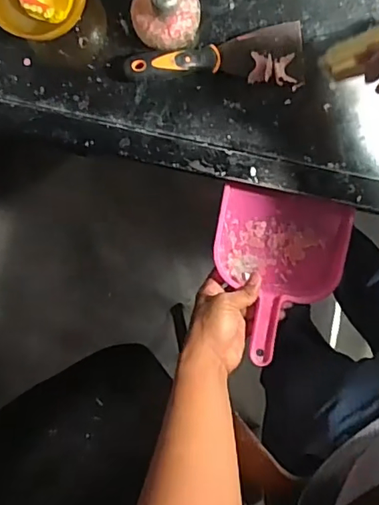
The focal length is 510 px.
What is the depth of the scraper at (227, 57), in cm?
59.2
